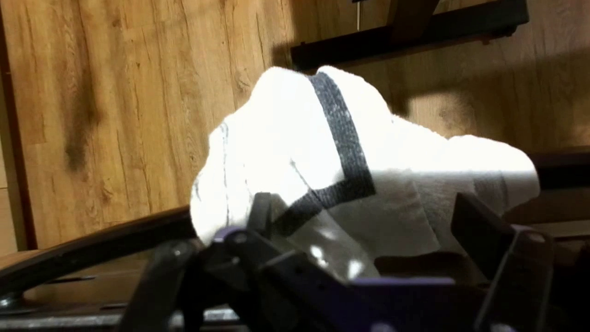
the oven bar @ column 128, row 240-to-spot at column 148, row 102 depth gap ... 93 cm.
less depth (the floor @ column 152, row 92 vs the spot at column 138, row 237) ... The spot at column 138, row 237.
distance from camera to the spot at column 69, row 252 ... 24 cm.
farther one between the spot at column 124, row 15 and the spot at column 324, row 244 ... The spot at column 124, row 15.
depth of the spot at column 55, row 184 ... 124 cm.
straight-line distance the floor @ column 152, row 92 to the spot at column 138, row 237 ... 105 cm.
